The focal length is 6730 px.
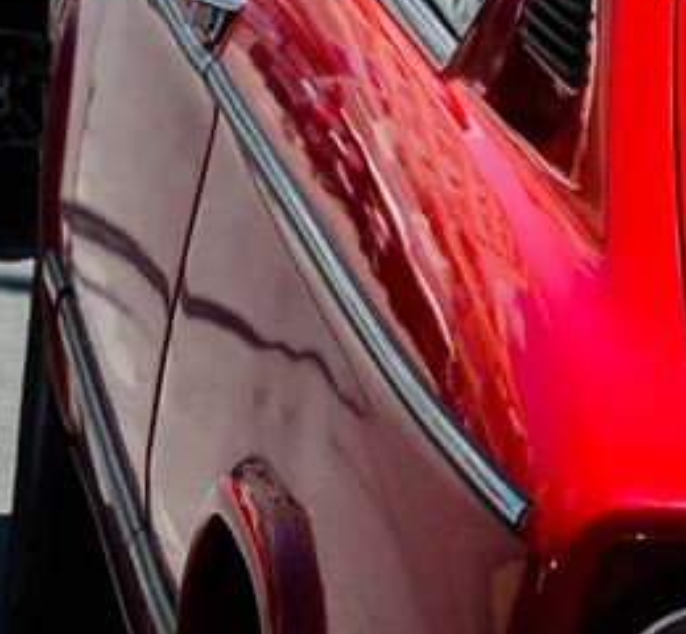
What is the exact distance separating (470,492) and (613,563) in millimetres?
253

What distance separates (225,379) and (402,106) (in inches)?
26.9

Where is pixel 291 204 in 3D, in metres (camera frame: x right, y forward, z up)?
(-0.04, 5.47, 0.09)

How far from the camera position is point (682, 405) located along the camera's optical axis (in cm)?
419

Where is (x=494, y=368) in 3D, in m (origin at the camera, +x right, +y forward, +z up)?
(0.10, 4.42, -0.03)

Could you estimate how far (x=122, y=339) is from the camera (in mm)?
7324

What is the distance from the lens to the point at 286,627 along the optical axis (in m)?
5.00

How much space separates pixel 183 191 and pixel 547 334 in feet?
7.33

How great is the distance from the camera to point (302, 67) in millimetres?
5805

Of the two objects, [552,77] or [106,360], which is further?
[106,360]

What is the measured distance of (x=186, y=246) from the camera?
21.2 feet

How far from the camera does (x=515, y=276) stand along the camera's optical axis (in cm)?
454

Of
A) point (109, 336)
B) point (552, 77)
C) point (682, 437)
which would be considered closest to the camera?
point (682, 437)

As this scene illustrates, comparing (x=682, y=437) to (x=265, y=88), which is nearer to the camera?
(x=682, y=437)

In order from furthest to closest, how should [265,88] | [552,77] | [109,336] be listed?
1. [109,336]
2. [265,88]
3. [552,77]

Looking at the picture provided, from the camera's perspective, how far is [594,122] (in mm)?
4697

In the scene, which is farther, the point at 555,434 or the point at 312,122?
the point at 312,122

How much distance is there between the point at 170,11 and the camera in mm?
7138

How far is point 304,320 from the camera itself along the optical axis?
208 inches

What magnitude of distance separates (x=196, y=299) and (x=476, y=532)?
199cm

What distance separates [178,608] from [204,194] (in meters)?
0.49

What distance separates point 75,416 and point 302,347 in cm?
291

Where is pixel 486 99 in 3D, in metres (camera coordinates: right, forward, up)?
(0.11, 5.12, 0.17)
